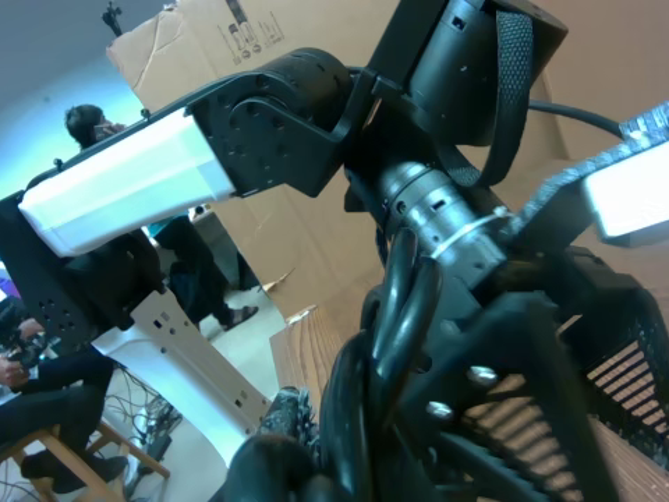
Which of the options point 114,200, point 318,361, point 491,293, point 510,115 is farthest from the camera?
point 318,361

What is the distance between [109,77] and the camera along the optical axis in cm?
343.1

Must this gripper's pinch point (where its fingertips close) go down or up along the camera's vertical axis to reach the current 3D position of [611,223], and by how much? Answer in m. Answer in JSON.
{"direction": "up", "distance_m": 0.044}

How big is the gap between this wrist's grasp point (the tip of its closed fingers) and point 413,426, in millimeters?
69

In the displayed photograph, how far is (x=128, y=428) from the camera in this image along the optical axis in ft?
8.359

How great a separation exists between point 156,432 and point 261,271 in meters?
1.974

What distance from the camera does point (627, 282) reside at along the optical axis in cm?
20.9

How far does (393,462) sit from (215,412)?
1.251ft

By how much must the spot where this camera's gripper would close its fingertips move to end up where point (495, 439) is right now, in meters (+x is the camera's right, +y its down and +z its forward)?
(0.050, 0.027, 0.050)

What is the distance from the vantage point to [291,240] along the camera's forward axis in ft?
3.273

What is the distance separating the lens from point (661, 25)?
0.664 m

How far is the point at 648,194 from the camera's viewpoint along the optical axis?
0.143 meters

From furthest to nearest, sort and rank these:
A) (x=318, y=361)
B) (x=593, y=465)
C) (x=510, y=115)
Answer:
1. (x=318, y=361)
2. (x=510, y=115)
3. (x=593, y=465)

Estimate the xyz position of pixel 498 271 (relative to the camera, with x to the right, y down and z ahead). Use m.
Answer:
(0.059, 0.007, 0.161)

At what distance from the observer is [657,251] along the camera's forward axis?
647mm

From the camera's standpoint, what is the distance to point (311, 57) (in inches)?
9.48

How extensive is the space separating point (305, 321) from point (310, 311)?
0.037 m

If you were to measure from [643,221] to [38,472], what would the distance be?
2323 millimetres

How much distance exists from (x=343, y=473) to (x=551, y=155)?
116.7 centimetres

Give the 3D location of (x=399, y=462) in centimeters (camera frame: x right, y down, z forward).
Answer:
(0.9, 3.1, 6.5)

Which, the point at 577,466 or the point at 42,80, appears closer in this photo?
the point at 577,466

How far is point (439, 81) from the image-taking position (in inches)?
7.57

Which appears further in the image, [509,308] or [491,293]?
[491,293]

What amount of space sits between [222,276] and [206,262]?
0.176 metres

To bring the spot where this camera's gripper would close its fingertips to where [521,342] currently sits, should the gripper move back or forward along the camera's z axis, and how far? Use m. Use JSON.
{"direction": "forward", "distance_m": 0.035}

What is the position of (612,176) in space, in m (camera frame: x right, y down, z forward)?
(0.095, -0.025, 0.151)

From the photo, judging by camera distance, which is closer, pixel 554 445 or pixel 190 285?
pixel 554 445
